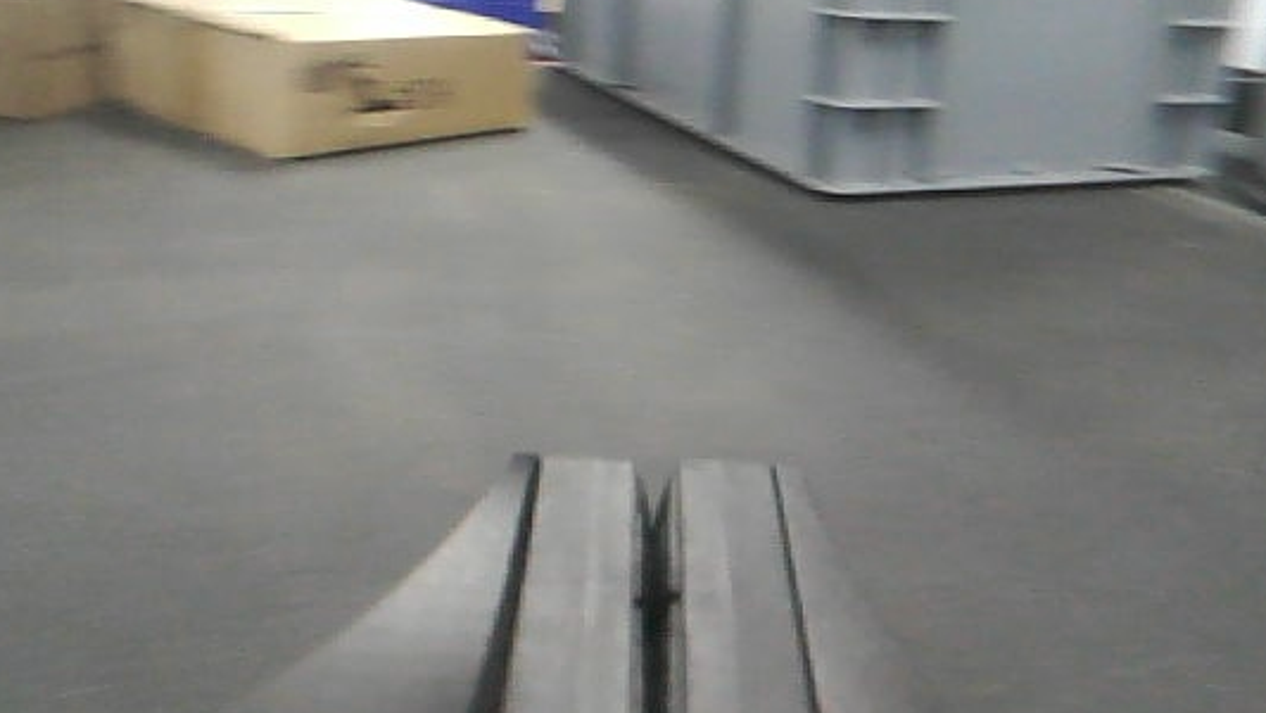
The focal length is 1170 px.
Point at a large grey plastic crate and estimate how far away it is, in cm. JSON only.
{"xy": [863, 32], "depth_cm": 83.3}
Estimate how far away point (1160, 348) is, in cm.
64.3
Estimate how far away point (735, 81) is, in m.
0.952
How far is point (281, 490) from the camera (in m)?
0.434
